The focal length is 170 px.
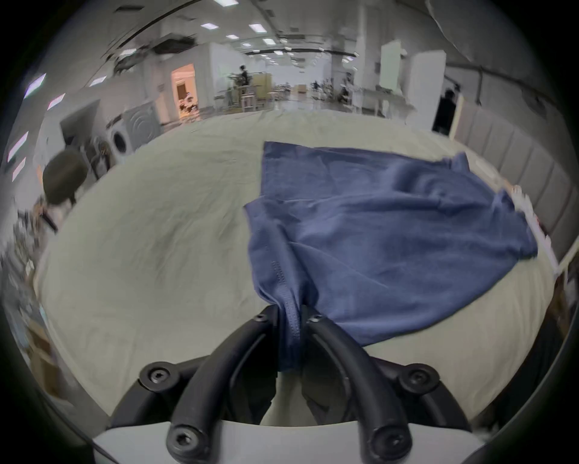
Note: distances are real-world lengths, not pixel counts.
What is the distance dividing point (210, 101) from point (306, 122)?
7.012 m

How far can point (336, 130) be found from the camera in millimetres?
432

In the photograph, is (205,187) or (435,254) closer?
(435,254)

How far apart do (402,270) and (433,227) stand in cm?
8.0

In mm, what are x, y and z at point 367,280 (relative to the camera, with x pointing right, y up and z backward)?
(58, -36, -118)

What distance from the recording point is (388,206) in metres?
0.165

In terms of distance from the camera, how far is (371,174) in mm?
222

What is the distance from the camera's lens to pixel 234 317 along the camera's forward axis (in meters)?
0.110

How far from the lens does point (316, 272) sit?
4.89 inches

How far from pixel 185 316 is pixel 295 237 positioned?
11.2cm

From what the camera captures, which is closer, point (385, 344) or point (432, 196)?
point (385, 344)

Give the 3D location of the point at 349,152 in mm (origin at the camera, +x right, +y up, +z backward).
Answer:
(105, 142, -271)

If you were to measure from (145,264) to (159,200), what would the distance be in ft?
0.412

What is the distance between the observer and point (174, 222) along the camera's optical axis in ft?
0.594

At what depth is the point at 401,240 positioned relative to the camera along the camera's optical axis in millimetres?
139

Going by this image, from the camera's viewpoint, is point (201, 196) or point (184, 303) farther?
point (201, 196)

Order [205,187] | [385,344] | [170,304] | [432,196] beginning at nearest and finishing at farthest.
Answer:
[385,344] < [170,304] < [432,196] < [205,187]

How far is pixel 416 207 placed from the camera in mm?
165

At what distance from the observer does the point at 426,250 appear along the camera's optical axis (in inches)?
5.20

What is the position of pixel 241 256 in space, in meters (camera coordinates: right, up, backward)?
(-0.042, -0.021, -0.146)

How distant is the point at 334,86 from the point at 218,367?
786.2 cm

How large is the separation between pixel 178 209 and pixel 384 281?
247 mm

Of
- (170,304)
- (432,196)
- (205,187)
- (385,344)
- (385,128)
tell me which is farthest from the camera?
(385,128)
